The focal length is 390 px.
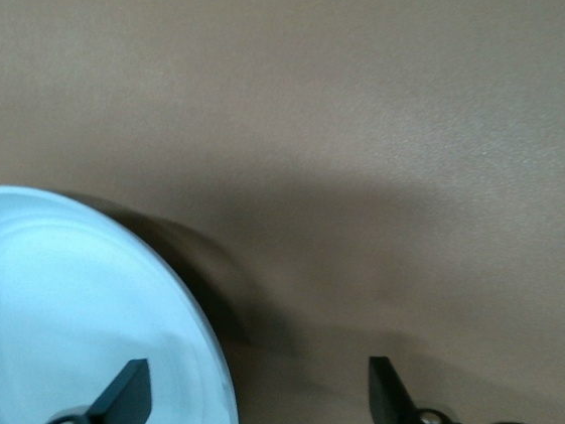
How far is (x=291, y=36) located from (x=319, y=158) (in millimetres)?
53

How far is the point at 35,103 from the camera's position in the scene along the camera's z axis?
0.199 metres

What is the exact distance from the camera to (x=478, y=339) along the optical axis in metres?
0.156

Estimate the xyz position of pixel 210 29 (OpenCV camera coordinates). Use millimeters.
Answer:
(-32, -81, 176)

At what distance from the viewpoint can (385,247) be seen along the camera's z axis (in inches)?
6.42

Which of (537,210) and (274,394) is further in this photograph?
(274,394)

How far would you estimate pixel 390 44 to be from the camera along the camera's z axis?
0.520 feet

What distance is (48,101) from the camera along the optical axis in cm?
19.7

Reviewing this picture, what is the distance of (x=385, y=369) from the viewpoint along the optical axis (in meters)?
0.134

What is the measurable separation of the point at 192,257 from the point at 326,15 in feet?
0.398

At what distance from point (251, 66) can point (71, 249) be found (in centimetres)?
12.3

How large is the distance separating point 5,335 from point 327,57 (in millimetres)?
216

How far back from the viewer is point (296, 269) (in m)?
0.172

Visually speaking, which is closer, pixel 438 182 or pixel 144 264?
pixel 438 182

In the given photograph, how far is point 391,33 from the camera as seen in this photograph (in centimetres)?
15.8

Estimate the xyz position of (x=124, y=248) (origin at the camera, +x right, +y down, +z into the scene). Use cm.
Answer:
(-7.4, 1.7, 18.2)

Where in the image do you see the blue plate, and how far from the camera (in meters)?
[62, 305], 0.195 meters

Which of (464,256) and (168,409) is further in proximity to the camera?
(168,409)
